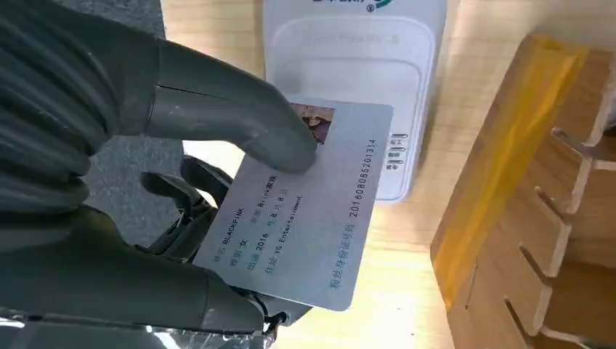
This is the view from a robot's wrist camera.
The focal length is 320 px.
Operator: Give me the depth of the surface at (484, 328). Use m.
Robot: 0.181 m.
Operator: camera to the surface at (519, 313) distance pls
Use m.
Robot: 0.154 m.
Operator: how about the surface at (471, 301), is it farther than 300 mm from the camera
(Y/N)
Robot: N.
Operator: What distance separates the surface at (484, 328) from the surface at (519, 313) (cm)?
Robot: 3.5 cm.
